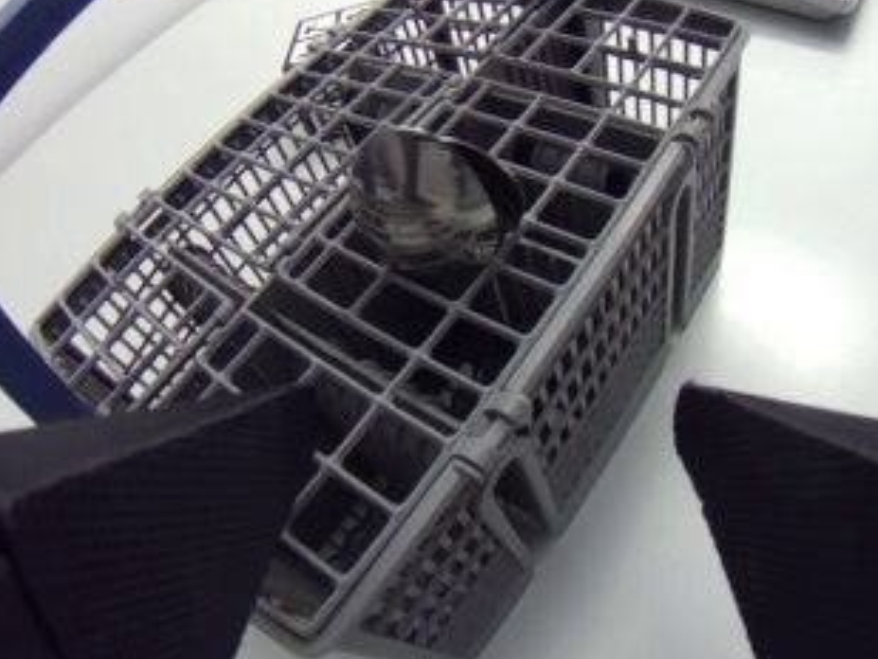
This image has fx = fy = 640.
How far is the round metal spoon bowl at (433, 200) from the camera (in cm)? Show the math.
Actual size ≈ 3.7 cm
Edge pixels: (357, 180), (514, 232)
Size in the image = √((514 - 357)² + (232 - 180)²) = 165 px
Distance = focal length × actual size / size in the image = 640 × 3.7 / 165 = 14.4 cm
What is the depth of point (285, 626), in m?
0.101
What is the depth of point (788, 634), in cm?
6.7
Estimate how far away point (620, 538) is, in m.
0.211
